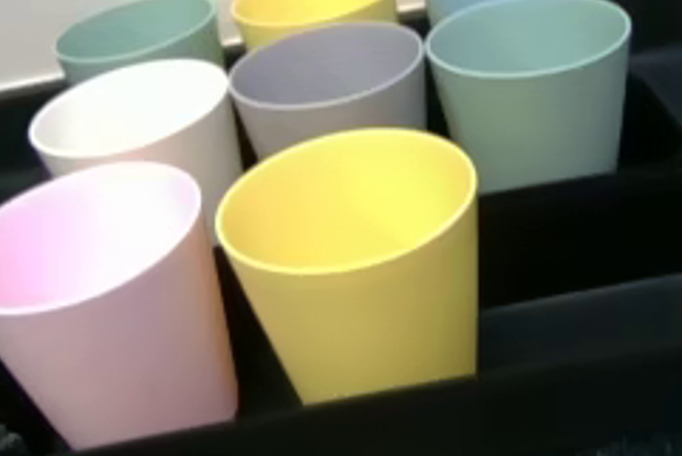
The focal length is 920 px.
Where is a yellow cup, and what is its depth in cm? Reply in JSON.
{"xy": [346, 216], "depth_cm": 29.1}
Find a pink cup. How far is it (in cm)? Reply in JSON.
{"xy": [140, 383], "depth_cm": 26.2}
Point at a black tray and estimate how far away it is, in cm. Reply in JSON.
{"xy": [643, 273], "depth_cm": 33.3}
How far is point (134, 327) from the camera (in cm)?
25.3
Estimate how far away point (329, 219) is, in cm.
29.0
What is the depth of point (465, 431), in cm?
26.7
